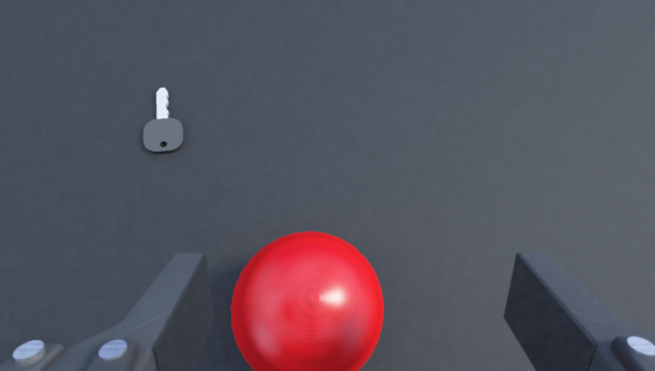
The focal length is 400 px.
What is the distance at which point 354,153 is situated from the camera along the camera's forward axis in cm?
24.7

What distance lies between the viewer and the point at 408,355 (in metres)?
0.206

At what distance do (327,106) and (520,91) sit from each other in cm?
14.2

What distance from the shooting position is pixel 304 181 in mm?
236

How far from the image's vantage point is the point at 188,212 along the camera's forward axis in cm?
22.1

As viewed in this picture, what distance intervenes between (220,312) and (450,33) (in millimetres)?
250

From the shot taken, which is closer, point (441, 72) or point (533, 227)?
point (533, 227)

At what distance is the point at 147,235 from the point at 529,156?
0.240 m

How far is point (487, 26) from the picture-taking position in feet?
0.995

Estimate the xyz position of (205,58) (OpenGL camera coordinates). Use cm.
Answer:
(-8.1, 8.4, -26.2)

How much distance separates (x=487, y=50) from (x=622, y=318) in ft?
0.644

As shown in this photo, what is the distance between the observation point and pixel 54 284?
0.656ft

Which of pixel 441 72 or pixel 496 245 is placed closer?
pixel 496 245

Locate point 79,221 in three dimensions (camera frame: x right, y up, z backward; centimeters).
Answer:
(-13.2, -1.9, -21.3)

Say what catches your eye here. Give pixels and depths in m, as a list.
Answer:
- ball (307,311): 0.145 m
- key (163,128): 0.235 m

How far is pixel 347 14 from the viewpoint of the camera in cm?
29.1

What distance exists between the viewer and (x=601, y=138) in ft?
0.901
